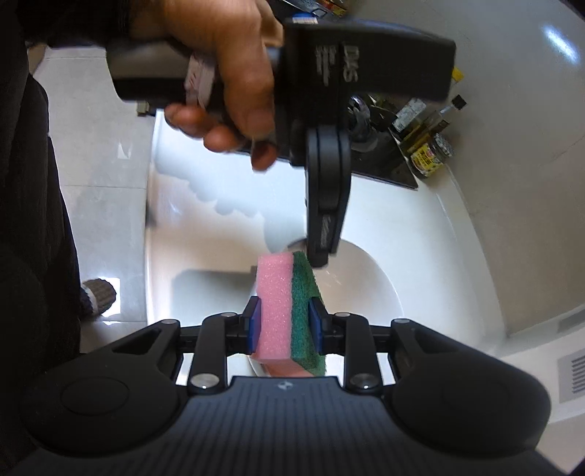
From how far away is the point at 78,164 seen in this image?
39.38 inches

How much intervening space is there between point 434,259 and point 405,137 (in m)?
0.302

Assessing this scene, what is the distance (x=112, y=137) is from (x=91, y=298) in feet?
2.841

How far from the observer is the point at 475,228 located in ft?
1.613

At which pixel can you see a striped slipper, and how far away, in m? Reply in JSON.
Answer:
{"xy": [97, 297], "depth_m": 0.755}

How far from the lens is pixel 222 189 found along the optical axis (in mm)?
321

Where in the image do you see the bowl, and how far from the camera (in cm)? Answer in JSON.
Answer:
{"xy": [369, 286], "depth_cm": 29.3}

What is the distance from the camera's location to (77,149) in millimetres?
1023

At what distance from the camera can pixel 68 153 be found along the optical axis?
39.04 inches

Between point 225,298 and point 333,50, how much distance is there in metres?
0.238

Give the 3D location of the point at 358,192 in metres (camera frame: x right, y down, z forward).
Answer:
(0.116, -0.070, 0.434)

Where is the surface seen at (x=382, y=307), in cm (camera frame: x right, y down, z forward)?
(10.4, 7.9, 28.1)

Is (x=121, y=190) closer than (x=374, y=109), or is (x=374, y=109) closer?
(x=374, y=109)

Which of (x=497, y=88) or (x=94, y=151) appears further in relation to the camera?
(x=94, y=151)

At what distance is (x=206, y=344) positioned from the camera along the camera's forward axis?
7.6 cm

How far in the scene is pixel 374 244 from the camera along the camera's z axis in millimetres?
398

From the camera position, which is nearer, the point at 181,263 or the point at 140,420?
the point at 140,420

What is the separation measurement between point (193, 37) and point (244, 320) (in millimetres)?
127

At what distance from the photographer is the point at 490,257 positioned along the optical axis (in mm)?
458
